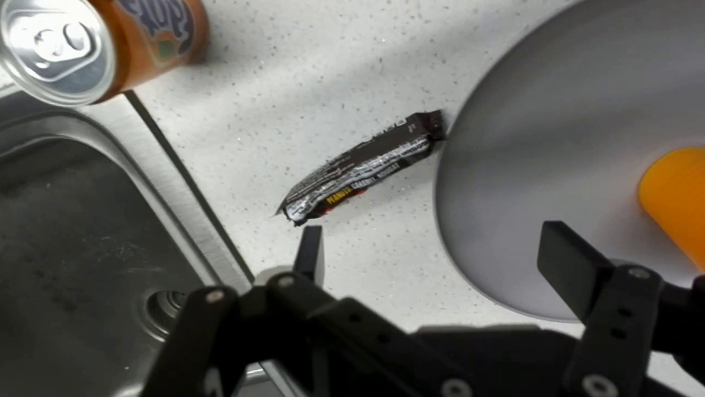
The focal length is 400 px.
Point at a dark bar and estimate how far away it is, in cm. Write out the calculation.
Location: (361, 167)
Edge pixels: (280, 213), (444, 121)
Size in pixels = sqrt((444 - 280)**2 + (213 - 121)**2) = 188 px
Real size ~ 13.4 cm
Depth = focal length * real size / size in pixels = 400 * 13.4 / 188 = 28.5 cm
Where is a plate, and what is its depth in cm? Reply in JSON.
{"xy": [512, 188], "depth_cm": 30.1}
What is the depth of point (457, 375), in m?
0.072
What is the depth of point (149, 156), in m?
0.305
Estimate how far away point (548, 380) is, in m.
0.079
